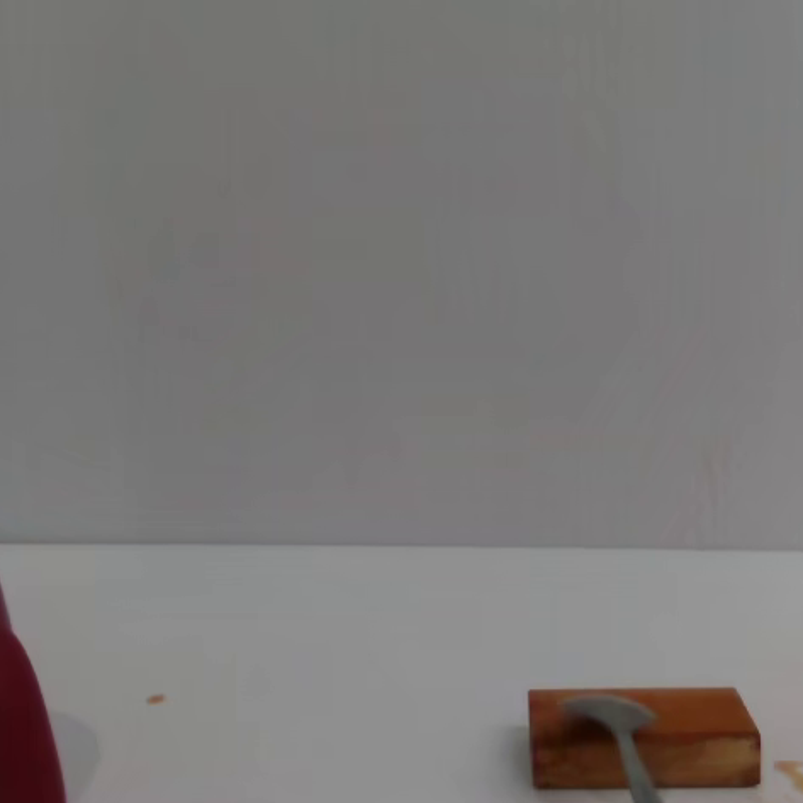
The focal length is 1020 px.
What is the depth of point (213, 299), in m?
0.47
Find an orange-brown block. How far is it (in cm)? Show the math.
Position in the image: (701, 739)
Edges: (530, 739), (760, 737)
Size in pixels = √((760 - 530)² + (739 - 737)²) = 230 px
True size ≈ 6.1 cm
Depth = focal length × true size / size in pixels = 1020 × 6.1 / 230 = 27.1 cm
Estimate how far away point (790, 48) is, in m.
0.41
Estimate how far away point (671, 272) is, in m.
0.44
